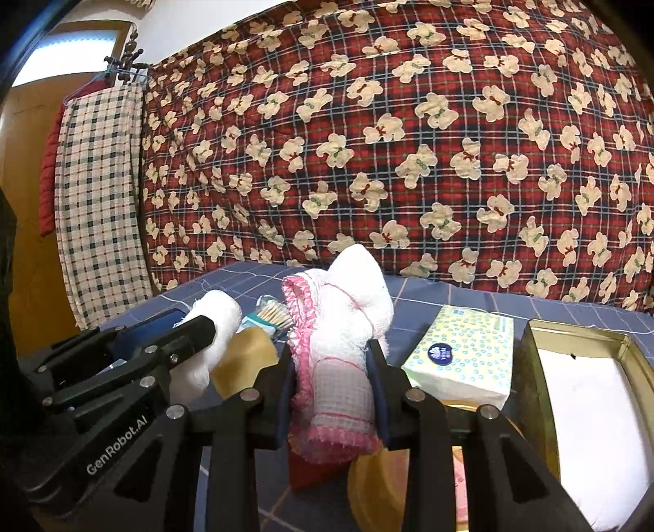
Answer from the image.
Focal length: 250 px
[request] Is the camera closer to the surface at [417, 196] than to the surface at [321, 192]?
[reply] yes
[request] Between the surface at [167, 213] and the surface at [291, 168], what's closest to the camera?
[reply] the surface at [291, 168]
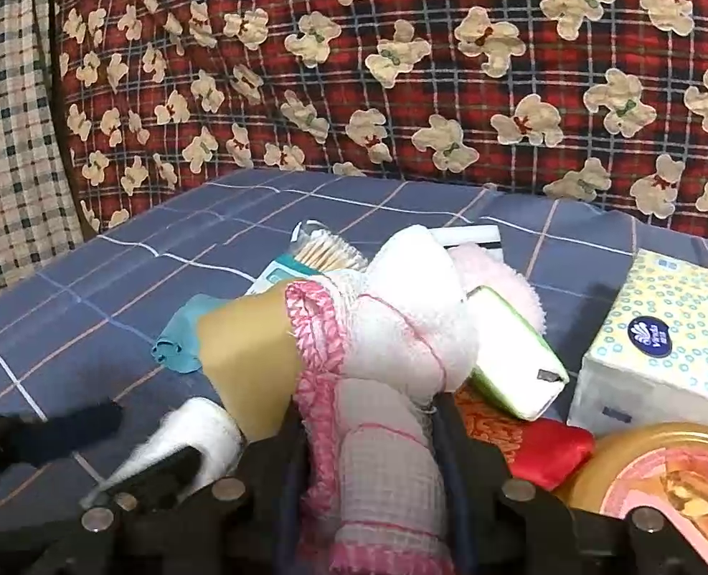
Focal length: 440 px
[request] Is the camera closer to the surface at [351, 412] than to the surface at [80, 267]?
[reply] yes
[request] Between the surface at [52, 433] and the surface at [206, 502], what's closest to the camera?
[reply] the surface at [206, 502]
